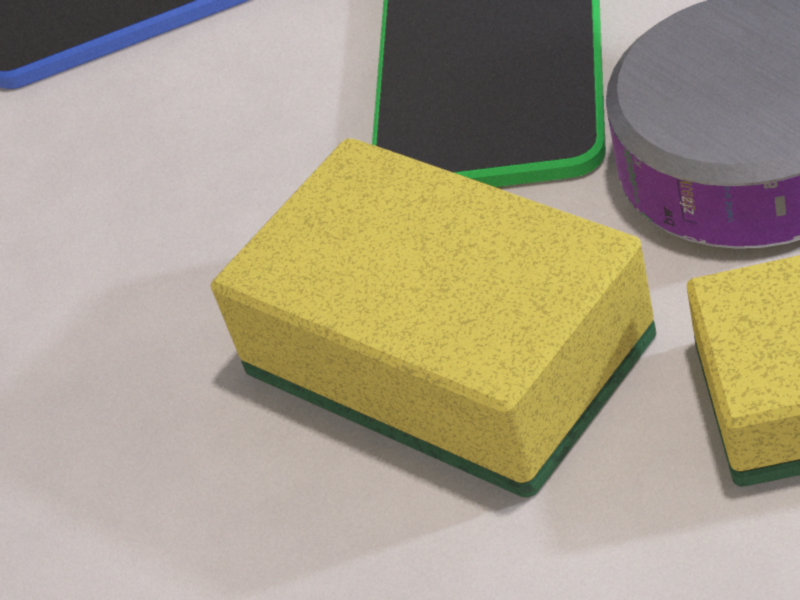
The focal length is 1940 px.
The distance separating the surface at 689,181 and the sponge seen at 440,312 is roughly 8.7 cm.
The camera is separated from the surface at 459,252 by 54.7 cm.
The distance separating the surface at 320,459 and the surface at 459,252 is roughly 7.3 cm.
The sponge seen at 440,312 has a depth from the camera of 53.3 cm.
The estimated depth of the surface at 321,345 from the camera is 54.3 cm.
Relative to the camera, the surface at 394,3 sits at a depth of 68.4 cm.
